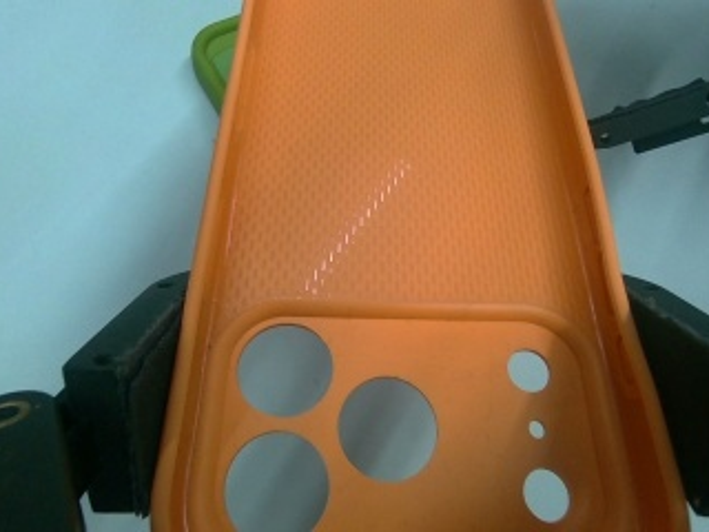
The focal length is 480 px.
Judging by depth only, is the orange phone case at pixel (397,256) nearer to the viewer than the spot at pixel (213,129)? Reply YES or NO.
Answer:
YES
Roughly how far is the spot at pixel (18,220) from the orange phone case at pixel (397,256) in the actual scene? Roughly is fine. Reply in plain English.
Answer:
6 in
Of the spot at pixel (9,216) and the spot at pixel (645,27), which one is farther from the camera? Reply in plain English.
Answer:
I'd go with the spot at pixel (645,27).
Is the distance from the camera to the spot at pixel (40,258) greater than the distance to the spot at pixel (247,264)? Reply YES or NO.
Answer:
YES
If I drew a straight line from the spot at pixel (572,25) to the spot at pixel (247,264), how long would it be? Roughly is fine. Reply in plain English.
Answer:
Just about 9 in.
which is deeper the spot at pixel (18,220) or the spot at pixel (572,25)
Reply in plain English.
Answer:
Probably the spot at pixel (572,25).
